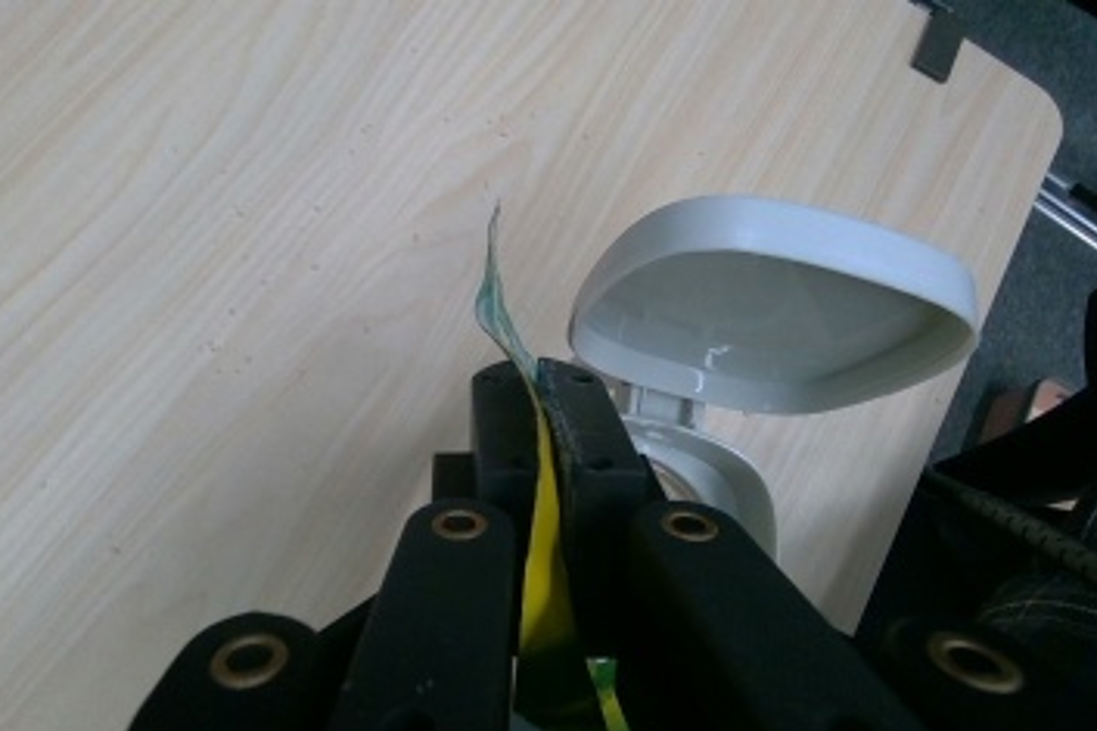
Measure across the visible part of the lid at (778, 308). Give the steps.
Physical span ≈ 7.4 cm
Edge pixels: (591, 271), (971, 347)
Apparent span = √((971 − 591)² + (347 − 271)²) = 388 px
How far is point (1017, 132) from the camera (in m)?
0.36
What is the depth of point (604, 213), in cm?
31.5
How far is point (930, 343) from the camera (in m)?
0.14
